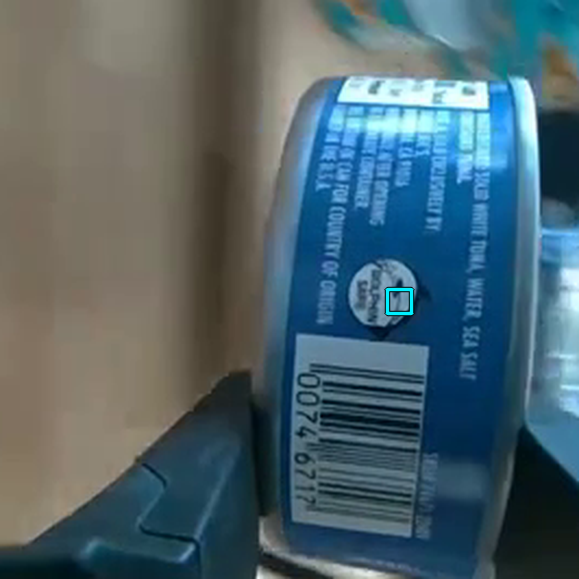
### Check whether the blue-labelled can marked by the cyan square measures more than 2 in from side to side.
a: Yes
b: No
b: No

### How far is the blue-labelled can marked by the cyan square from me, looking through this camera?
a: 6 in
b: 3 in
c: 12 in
b: 3 in

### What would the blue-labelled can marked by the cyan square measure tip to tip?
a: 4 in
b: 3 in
b: 3 in

